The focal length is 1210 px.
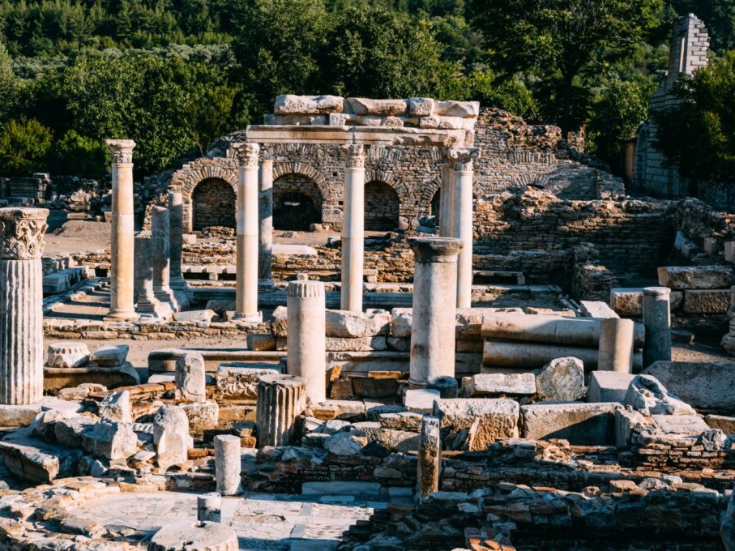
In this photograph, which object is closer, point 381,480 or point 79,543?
point 79,543

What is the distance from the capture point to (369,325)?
1689 cm

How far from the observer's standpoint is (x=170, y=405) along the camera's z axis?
14779mm

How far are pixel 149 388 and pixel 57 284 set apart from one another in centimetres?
887

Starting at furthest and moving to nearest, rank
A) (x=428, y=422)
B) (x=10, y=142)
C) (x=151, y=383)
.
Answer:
(x=10, y=142) → (x=151, y=383) → (x=428, y=422)

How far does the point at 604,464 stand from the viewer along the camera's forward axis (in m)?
11.9

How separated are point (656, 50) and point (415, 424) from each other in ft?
201

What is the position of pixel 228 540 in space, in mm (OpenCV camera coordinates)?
(-1113, 2120, 9694)

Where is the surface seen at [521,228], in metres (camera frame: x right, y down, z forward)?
(3.60, -1.11, 28.41)

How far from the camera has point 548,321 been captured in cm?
1649

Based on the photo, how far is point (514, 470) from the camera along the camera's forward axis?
11525 mm

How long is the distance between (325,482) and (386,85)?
29.0 m

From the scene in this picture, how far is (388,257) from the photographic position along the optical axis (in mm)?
26844

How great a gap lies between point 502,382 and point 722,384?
110 inches

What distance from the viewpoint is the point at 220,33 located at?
235ft

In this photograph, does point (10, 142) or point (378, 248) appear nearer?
point (378, 248)

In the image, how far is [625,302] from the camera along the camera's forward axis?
19801 millimetres

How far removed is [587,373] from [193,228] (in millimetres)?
23008

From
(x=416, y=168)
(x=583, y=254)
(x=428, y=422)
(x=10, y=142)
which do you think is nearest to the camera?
(x=428, y=422)

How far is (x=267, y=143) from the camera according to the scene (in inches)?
809

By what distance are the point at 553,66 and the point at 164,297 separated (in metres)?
21.2

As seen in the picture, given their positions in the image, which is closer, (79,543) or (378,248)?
(79,543)

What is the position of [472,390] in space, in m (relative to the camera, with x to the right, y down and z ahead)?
(1.28, 1.41, 14.77)
